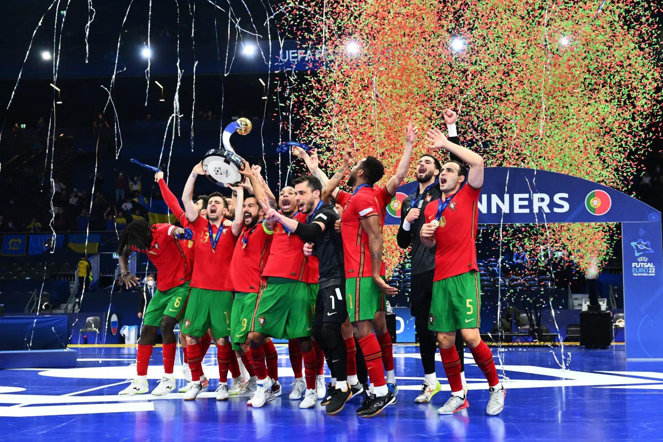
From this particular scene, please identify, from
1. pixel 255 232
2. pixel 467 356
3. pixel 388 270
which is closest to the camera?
pixel 255 232

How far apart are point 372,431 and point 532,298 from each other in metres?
13.1

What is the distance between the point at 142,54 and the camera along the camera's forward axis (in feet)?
77.0

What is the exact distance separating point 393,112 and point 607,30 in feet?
28.7

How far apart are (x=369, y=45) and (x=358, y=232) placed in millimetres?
18608

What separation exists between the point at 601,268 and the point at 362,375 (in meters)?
16.7

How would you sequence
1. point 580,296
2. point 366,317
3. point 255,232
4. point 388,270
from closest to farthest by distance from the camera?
point 366,317, point 255,232, point 580,296, point 388,270

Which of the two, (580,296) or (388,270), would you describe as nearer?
(580,296)

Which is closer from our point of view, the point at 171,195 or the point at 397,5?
the point at 171,195

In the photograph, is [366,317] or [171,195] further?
[171,195]

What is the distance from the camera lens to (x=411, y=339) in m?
15.4

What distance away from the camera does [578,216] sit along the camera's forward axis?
1061 cm

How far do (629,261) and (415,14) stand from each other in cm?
1462

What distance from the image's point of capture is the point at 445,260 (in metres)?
5.48

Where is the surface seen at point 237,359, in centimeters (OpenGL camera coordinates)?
(-107, -158, -728)

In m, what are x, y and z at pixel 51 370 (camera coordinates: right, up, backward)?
(-4.52, -2.42, -10.25)

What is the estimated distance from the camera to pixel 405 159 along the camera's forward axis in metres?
5.85

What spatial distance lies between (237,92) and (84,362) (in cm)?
1595

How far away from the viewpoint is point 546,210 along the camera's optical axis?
10.6 meters

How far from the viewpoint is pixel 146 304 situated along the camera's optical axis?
15.0 m

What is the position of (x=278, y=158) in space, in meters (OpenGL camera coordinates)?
(-2.02, 2.36, -24.09)

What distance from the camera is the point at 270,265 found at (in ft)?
19.8

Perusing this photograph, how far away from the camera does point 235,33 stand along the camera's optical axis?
23.6 metres
